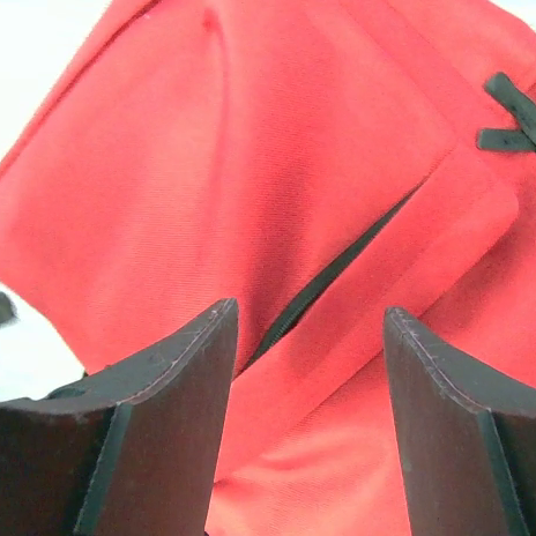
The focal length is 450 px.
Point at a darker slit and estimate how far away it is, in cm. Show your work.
Pixel: (334, 276)
Opposite edges: (238, 374), (380, 216)
Size in the image = √((380 − 238)² + (374 − 216)²) = 212 px
Actual size ≈ 10.0 cm
Depth = focal length × actual size / size in the image = 450 × 10.0 / 212 = 21.2 cm
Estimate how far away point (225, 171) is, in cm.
21.7
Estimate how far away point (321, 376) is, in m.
0.218
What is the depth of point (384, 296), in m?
0.210
